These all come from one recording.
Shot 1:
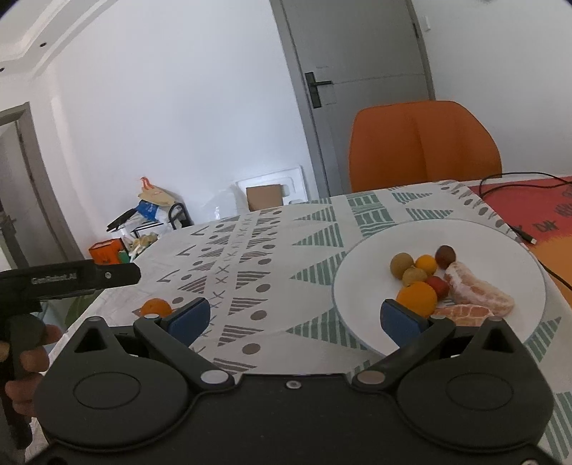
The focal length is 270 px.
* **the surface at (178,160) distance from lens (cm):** 177
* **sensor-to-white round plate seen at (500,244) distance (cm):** 22
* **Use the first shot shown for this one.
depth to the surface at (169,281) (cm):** 39
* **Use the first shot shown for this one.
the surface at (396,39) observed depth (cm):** 123
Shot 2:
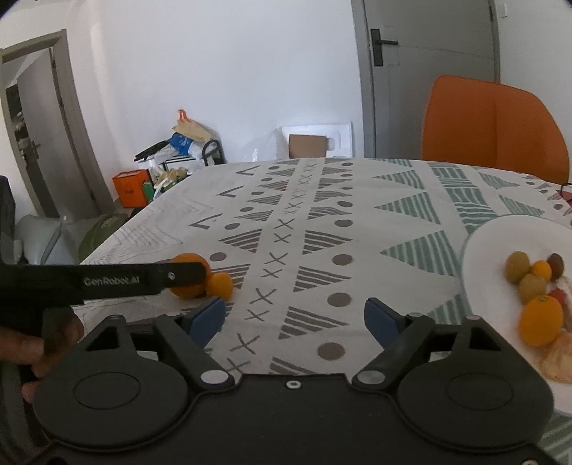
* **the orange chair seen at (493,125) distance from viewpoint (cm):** 52
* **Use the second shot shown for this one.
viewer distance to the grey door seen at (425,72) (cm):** 118
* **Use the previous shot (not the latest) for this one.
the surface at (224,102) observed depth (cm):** 155
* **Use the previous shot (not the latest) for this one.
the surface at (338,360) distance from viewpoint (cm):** 21
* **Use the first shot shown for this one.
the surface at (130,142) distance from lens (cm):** 172
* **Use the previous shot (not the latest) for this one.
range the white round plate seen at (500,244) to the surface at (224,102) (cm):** 174
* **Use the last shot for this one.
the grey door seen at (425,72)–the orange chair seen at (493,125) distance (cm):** 94
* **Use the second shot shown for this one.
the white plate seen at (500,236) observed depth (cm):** 19
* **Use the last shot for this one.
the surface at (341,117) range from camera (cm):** 151
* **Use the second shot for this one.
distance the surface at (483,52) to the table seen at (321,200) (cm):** 161
